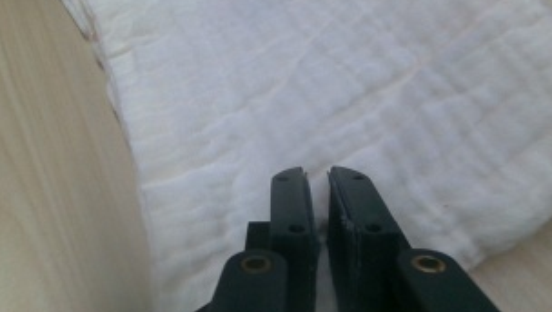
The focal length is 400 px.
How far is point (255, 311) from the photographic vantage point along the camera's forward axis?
0.186 feet

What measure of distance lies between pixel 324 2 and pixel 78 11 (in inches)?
4.42

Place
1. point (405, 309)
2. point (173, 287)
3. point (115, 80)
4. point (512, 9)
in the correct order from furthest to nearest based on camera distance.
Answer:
point (115, 80) > point (512, 9) > point (173, 287) > point (405, 309)

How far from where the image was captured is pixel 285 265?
0.222 feet

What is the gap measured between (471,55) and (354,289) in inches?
3.37

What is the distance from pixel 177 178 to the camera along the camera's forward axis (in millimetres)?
114

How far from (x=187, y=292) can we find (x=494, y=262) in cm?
7.2

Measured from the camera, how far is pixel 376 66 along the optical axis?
0.423 ft

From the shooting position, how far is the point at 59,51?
173mm

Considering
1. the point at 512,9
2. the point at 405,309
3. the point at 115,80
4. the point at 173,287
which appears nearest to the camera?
the point at 405,309

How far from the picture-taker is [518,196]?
0.091 m

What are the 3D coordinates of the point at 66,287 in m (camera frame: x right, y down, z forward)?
(-0.062, 0.039, 0.115)

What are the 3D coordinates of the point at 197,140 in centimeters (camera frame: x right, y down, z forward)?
(-2.5, -0.5, 12.4)

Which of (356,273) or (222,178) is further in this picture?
(222,178)

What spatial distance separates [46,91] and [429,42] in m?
0.147

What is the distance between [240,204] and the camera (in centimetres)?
10.4

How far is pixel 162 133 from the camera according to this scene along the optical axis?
5.08 inches

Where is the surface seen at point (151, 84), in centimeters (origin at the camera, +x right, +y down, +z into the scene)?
(-4.6, -2.6, 14.8)

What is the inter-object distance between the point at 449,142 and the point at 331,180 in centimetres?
3.4

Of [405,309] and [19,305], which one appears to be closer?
[405,309]

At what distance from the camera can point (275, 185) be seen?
9.3 centimetres
